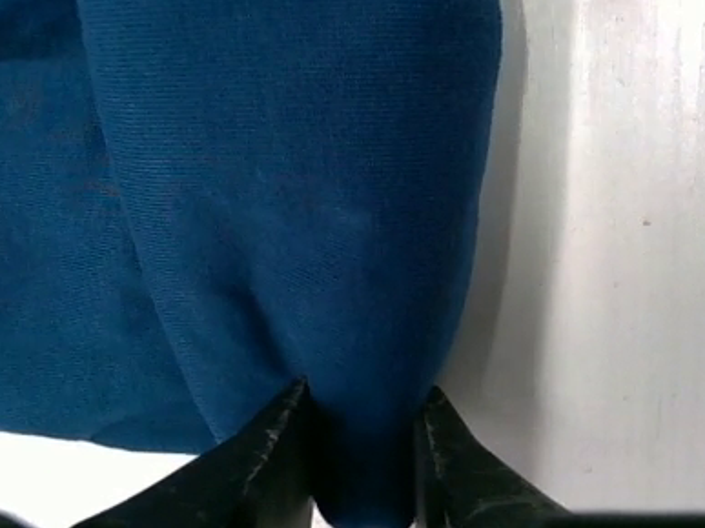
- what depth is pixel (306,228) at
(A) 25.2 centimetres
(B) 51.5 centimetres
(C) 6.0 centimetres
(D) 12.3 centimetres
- (D)
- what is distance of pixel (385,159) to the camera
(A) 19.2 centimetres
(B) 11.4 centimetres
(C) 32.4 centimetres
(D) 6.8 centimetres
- (B)
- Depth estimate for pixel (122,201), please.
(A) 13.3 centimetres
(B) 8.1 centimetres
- (A)
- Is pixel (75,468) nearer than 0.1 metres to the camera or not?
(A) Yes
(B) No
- (B)
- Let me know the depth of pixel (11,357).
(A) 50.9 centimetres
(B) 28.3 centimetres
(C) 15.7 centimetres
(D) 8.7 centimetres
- (C)
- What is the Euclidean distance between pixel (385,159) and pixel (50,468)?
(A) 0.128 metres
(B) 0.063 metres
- (A)
